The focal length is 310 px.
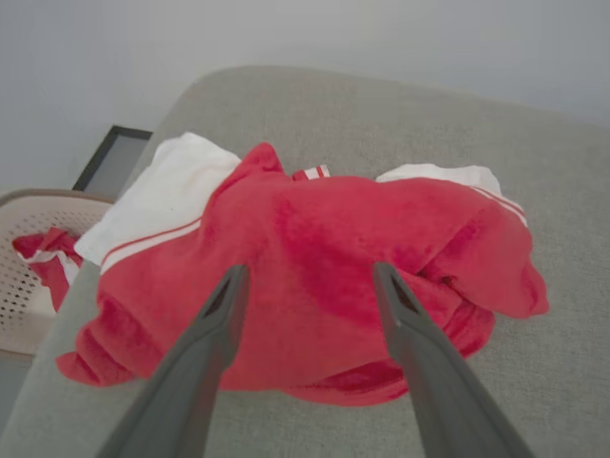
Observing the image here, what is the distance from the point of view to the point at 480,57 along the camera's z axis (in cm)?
39.4

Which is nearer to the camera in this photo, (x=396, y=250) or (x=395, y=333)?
(x=395, y=333)

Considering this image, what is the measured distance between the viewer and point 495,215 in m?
0.159

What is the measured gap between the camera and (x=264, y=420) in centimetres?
18.9

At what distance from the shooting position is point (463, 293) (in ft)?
0.514

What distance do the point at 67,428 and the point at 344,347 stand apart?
0.186 meters

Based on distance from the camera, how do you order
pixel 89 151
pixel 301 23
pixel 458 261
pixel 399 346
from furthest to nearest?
pixel 89 151, pixel 301 23, pixel 458 261, pixel 399 346

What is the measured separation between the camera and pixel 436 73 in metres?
0.427

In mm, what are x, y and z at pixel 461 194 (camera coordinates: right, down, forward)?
(83, -18, 163)

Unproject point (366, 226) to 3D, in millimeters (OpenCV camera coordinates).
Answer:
(31, -1, 158)

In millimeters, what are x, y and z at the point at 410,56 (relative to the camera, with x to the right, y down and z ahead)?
(145, -238, 417)

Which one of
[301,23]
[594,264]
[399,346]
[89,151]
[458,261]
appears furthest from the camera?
[89,151]

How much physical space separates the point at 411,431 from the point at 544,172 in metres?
0.261

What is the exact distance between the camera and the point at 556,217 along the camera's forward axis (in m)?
0.255

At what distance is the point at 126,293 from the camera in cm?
18.9

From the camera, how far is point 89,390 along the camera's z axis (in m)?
0.205

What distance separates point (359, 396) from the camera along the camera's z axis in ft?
0.561

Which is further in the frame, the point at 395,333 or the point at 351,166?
the point at 351,166

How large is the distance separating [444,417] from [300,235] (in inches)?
4.61

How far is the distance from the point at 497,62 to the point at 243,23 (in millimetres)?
355

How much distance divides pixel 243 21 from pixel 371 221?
1.383 feet

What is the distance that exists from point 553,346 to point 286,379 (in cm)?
18.1

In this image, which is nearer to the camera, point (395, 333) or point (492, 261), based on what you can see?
point (395, 333)
